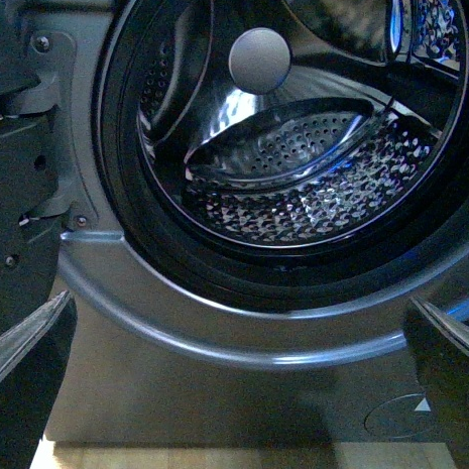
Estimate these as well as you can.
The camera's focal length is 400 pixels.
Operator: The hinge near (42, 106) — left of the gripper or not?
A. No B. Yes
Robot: B. Yes
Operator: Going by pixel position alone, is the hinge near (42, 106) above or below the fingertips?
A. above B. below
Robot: A. above
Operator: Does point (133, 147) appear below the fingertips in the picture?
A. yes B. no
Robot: B. no
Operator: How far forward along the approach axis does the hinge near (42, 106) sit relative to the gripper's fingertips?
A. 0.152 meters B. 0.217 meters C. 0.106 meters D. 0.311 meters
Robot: B. 0.217 meters
